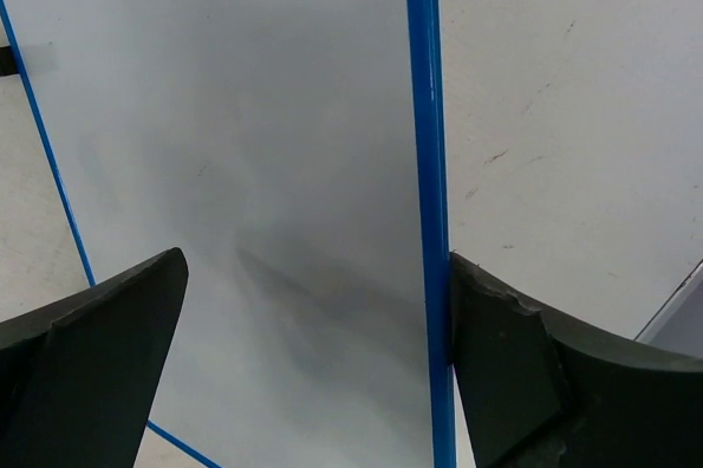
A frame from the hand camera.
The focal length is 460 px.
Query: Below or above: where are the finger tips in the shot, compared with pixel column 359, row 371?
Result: above
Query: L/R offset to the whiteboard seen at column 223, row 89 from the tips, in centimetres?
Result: 2.8 cm left
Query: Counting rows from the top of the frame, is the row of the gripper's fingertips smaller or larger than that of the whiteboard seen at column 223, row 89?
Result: larger
